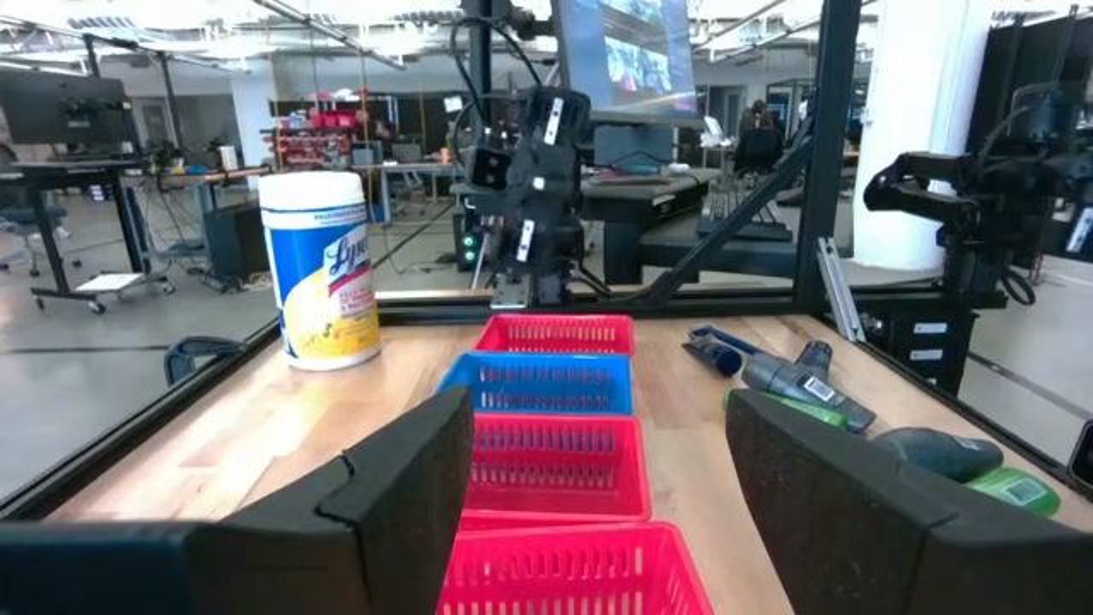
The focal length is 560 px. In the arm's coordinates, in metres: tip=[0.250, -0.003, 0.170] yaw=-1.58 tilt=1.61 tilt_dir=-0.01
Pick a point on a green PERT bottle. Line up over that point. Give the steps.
Green PERT bottle: pixel (1008, 484)
Going straight down, the gripper lands: below the picture
Error right in the picture ≈ 0.274 m
Error up in the picture ≈ 0.196 m
Picture right, in the arm's axes = (cos(yaw), sin(yaw)) = (cos(-1.58), sin(-1.58)) = (-0.009, -1.000)
Picture up, in the arm's axes = (-sin(yaw), cos(yaw)) = (1.000, -0.009)
Move = error right * picture right + error up * picture up = 0.274 * (-0.009, -1.000) + 0.196 * (1.000, -0.009) = (0.194, -0.276) m
Goal = tip + move = (0.250, -0.003) + (0.194, -0.276) = (0.444, -0.279) m
Distance to move = sqrt(0.194^2 + (-0.276)^2) = 0.337 m
Already lined up (within 0.02 m)? 0.337 >= 0.02, so no
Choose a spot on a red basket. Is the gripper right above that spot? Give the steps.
Red basket: pixel (518, 333)
Going straight down, the gripper lands: below the picture
Error right in the picture ≈ -0.045 m
Error up in the picture ≈ 0.395 m
Picture right, in the arm's axes = (cos(yaw), sin(yaw)) = (cos(-1.58), sin(-1.58)) = (-0.009, -1.000)
Picture up, in the arm's axes = (-sin(yaw), cos(yaw)) = (1.000, -0.009)
Move = error right * picture right + error up * picture up = -0.045 * (-0.009, -1.000) + 0.395 * (1.000, -0.009) = (0.395, 0.041) m
Goal = tip + move = (0.250, -0.003) + (0.395, 0.041) = (0.645, 0.038) m
Distance to move = sqrt(0.395^2 + 0.041^2) = 0.397 m
Lined up (within 0.02 m)? 0.397 >= 0.02, so no
